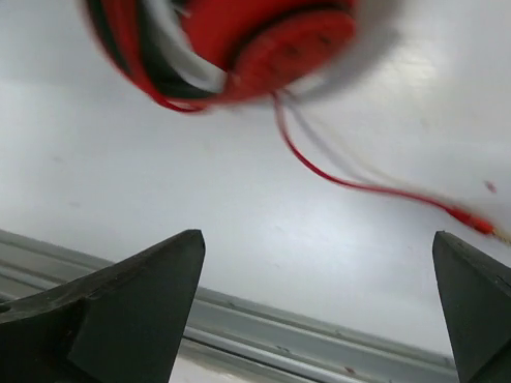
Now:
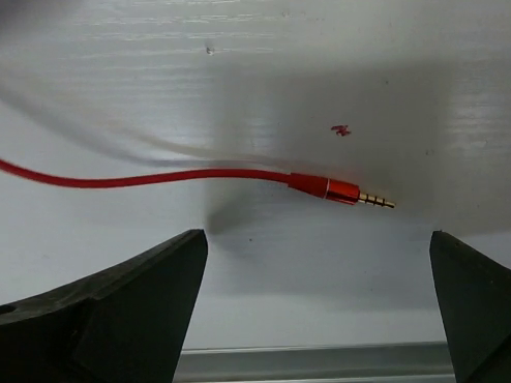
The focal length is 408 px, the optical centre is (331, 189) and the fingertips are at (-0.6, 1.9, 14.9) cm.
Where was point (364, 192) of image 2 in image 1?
[496, 230]
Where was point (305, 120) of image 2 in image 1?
[470, 176]
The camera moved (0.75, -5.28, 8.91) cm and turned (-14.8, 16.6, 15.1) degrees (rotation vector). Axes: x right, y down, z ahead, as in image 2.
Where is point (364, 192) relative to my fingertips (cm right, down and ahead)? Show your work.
Match in image 1: (496, 230)
Lens distortion: small
Corrected for the turn = (496, 230) rotated by (14.8, -16.6, -15.1) degrees = (363, 98)
Disparity in y = 98 - 192 = -94 px
Pixels from centre = 98 - 189 = -91 px
Depth = (focal length * move down - pixels from centre * move ahead) / disparity = (408 * (-5.28) - (-91) * 8.91) / (-94) = (-2154.24 - (-810.81)) / (-94) = -1343.43 / (-94) = 14.3 cm
Right of the camera = (x - centre x) * depth / focal length = (364 - 331) * 14.3 / 408 = 1.2 cm
Down from the camera = (y - centre y) * depth / focal length = (192 - 189) * 14.3 / 408 = 0.1 cm
Offset = (right, down, depth) - fingertips = (1.2, 0.1, 14.3) - (-0.6, 1.9, 14.9) = (1.8, -1.8, -0.6) cm
Between the fingers? maybe
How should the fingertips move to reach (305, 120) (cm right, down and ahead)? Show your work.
Match in image 1: (470, 176)
Lens distortion: small
Corrected for the turn = (470, 176) rotated by (14.8, -16.6, -15.1) degrees = (329, 50)
Disparity in y = 50 - 120 = -70 px
Pixels from centre = 50 - 189 = -139 px
Depth = (focal length * move down - pixels from centre * move ahead) / disparity = (408 * (-5.28) - (-139) * 8.91) / (-70) = (-2154.24 - (-1238.49)) / (-70) = -915.75 / (-70) = 13.1 cm
Right of the camera = (x - centre x) * depth / focal length = (305 - 331) * 13.1 / 408 = -0.8 cm
Down from the camera = (y - centre y) * depth / focal length = (120 - 189) * 13.1 / 408 = -2.2 cm
Offset = (right, down, depth) - fingertips = (-0.8, -2.2, 13.1) - (-0.6, 1.9, 14.9) = (-0.2, -4.1, -1.8) cm
Between the fingers? no
